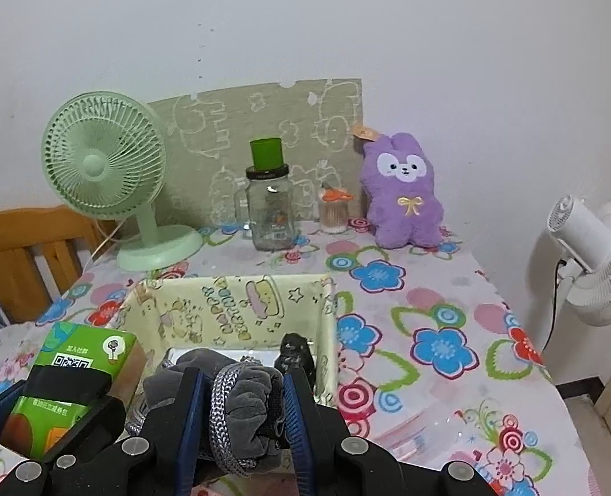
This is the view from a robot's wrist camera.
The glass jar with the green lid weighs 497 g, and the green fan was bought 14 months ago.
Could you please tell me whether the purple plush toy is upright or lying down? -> Upright, against the wall.
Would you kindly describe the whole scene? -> A table with a colourful floral cover stands against a pale wall, with a robot gripper reaching in from the bottom of the view around a grey fabric item. On the table are a cartoon-print bin, a green packet, a glass jar and a soft toy. There is a green fan at the left, a white fan at the right and part of a wooden chair on the far left.
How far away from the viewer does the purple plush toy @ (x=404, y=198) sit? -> 0.573 meters, roughly.
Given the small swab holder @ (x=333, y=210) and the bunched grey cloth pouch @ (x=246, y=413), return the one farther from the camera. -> It's the small swab holder.
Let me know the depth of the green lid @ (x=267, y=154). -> That's 0.546 meters.
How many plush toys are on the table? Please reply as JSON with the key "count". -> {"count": 1}
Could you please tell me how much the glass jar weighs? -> The glass jar weighs 497 g.
